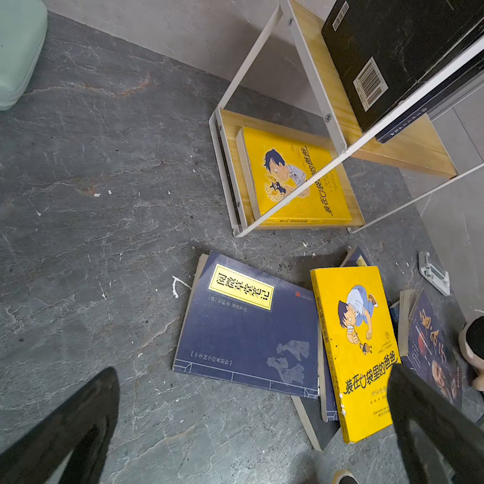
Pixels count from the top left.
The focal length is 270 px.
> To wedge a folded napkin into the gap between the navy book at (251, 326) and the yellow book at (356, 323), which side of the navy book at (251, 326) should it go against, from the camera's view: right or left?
right
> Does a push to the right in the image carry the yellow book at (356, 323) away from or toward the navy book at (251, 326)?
away from
